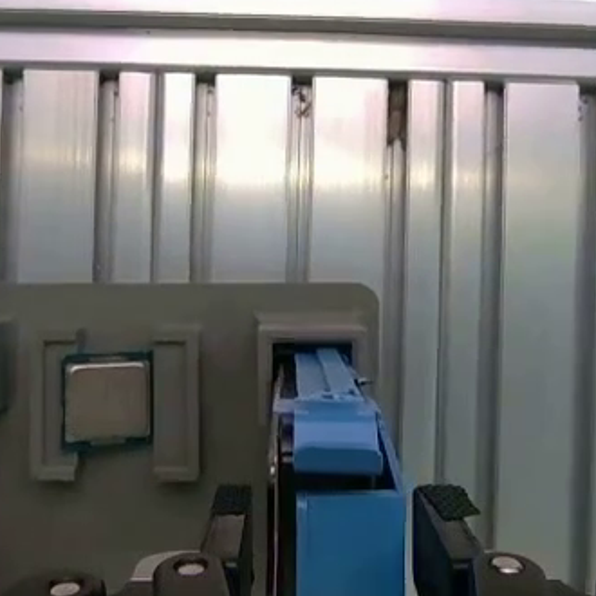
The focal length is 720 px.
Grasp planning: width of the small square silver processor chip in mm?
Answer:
33mm
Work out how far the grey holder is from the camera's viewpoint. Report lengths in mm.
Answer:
285mm
